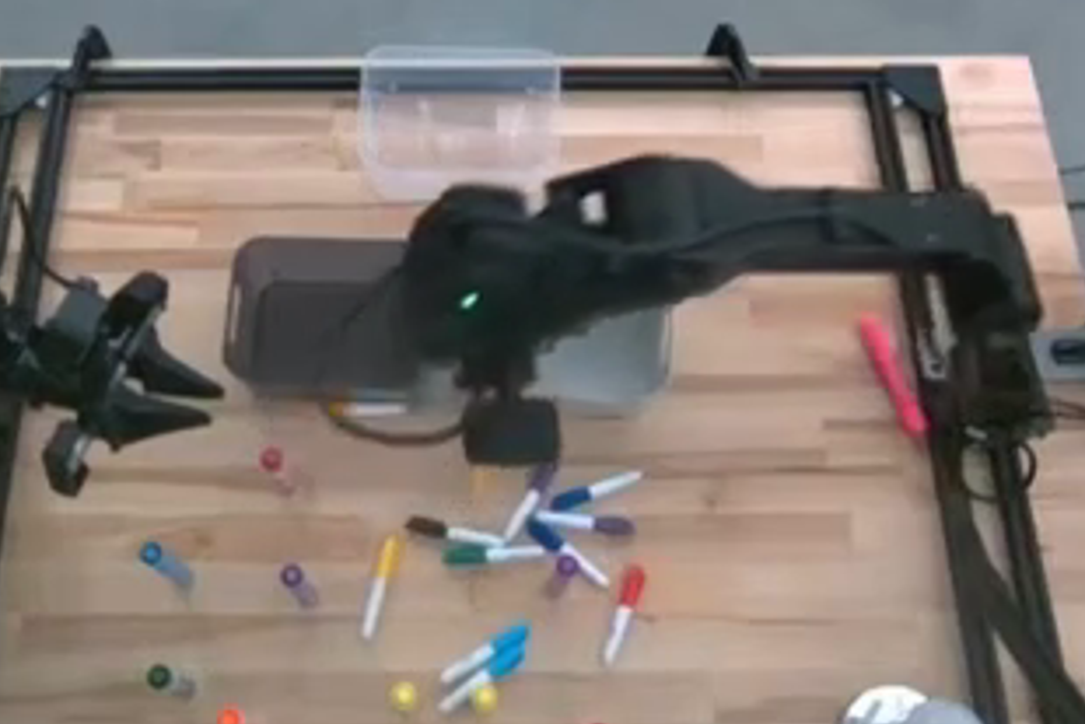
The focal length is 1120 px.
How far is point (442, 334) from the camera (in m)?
0.675
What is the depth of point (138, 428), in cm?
85.7
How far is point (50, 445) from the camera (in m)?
0.793
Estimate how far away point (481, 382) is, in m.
0.730
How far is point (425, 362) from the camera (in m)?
0.671
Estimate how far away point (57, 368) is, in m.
0.820
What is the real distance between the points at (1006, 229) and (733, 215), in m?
0.225
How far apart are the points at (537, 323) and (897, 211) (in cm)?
21.4
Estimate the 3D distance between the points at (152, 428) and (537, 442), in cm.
32.1
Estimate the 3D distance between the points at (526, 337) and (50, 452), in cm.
35.4
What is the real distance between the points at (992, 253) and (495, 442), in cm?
30.7
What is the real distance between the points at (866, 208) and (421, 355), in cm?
26.9
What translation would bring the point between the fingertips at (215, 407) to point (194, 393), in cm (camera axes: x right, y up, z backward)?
-1.9, 0.9, -1.3
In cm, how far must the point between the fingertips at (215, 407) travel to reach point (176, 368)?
4.3
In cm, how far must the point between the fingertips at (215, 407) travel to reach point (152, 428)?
5.0
